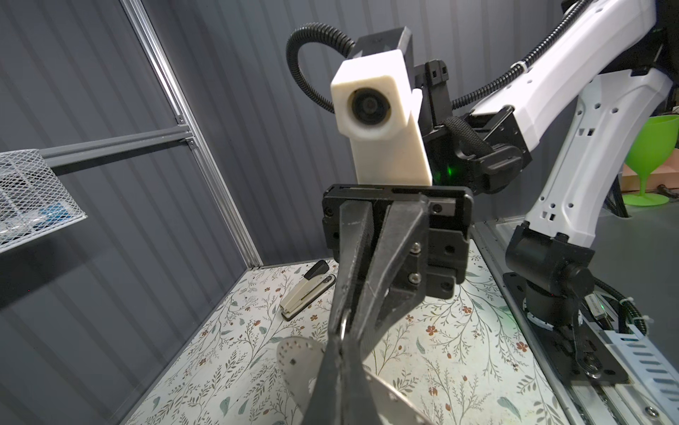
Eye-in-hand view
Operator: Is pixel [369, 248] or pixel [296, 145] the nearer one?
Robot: Pixel [369, 248].
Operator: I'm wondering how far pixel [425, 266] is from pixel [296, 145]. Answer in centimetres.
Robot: 59.8 centimeters.
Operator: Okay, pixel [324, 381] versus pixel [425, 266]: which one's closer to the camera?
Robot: Pixel [324, 381].
